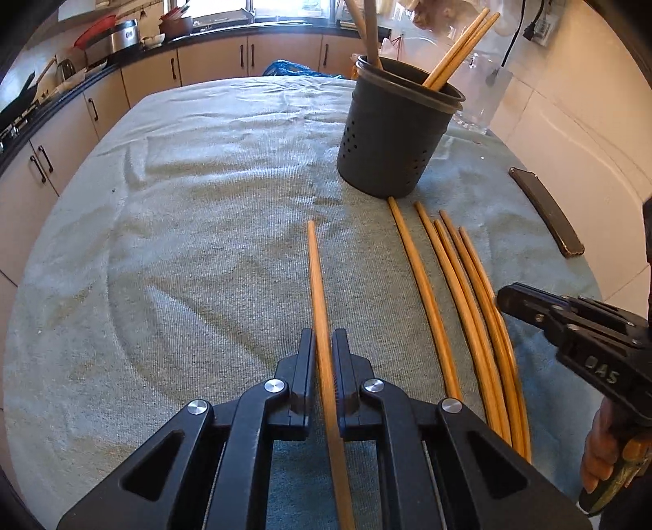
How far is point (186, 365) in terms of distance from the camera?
0.113 m

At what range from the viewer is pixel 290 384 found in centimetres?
8.2

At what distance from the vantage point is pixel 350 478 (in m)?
0.094

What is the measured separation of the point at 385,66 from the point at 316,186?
123mm

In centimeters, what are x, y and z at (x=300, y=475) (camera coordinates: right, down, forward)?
(-1.1, 9.9, 9.2)

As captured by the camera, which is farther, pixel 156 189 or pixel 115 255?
pixel 156 189

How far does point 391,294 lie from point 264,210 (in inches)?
4.20

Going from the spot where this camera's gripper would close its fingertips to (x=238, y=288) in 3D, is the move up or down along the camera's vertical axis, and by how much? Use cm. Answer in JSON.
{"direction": "up", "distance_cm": 2.5}

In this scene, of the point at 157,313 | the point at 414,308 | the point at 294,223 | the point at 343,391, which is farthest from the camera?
the point at 294,223

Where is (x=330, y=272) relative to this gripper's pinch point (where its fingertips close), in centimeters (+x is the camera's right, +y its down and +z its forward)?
(0.4, -3.4, 2.4)

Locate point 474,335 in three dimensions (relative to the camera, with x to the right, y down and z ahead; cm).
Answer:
(9.6, 4.1, 13.7)

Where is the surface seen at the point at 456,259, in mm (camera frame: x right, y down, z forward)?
(99, -9, 170)

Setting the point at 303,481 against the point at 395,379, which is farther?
the point at 395,379

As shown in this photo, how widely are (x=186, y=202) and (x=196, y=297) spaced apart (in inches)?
3.39

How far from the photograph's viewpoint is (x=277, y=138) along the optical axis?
231 millimetres

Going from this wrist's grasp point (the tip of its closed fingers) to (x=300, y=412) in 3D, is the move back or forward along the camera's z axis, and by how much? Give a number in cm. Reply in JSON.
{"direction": "back", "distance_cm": 6.1}

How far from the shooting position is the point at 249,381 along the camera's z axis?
11.5 centimetres

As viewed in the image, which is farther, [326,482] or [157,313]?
[157,313]

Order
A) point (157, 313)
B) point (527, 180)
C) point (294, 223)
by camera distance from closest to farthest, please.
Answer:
point (157, 313), point (294, 223), point (527, 180)

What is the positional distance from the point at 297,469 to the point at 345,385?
62mm

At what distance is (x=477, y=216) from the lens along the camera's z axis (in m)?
0.210

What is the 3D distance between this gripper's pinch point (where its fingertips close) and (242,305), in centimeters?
4.9

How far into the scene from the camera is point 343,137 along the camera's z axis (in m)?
0.184

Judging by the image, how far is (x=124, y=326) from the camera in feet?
0.377

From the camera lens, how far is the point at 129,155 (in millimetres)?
201

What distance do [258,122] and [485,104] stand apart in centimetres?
39.8

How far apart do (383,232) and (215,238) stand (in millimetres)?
119
